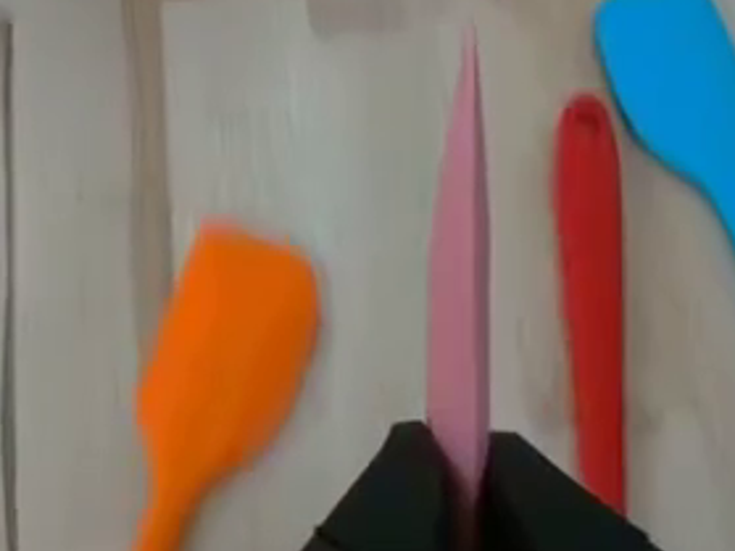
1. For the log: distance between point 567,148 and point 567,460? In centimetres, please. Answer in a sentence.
Measured in 3D, the distance from point 567,148 to point 567,460 is 8.5 cm.
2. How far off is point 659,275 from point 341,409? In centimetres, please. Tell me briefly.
Going straight from point 341,409 to point 659,275 covers 9.3 cm.
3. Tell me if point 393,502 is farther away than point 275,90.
no
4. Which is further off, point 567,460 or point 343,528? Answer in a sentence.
In this photo, of point 567,460 and point 343,528, the more distant one is point 567,460.
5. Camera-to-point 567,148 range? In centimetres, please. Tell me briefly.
From the lens, point 567,148 is about 23.8 cm away.
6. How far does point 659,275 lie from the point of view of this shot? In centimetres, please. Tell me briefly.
The camera's distance to point 659,275 comes out to 23.0 cm.
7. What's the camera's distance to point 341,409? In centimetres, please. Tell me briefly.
The z-distance from the camera to point 341,409 is 21.9 cm.
